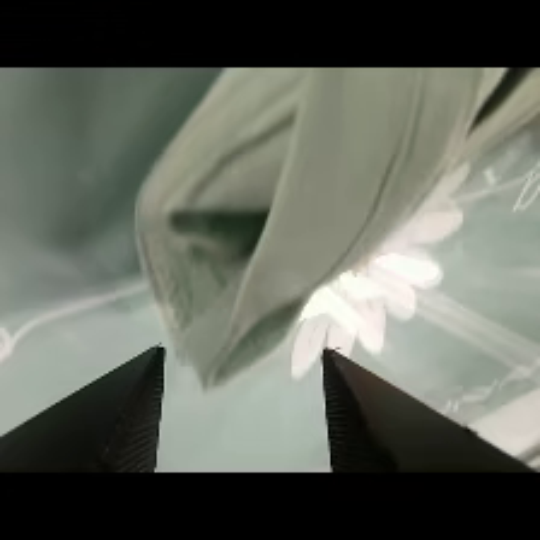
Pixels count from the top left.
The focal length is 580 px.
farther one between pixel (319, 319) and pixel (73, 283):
Pixel (319, 319).
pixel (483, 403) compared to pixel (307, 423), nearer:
Pixel (307, 423).
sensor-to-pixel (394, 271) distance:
24.8 centimetres.
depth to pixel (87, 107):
15.9 centimetres.
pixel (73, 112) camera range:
15.8 centimetres.
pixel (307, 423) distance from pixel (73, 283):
12.7 centimetres.
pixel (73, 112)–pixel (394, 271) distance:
14.8 centimetres.
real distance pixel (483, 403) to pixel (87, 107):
26.6 centimetres.
